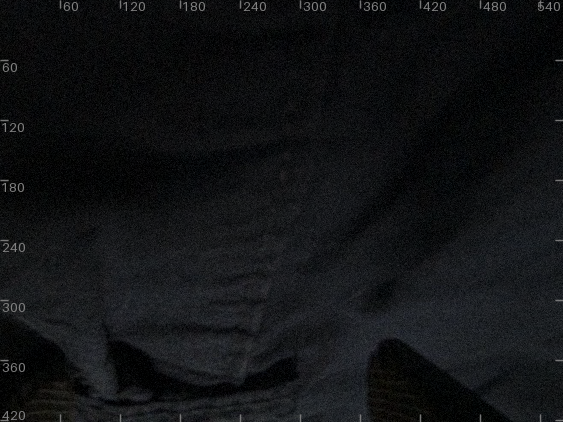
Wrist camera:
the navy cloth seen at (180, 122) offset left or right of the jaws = 0.4 cm to the left
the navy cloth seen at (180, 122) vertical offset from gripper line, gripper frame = 4.5 cm up
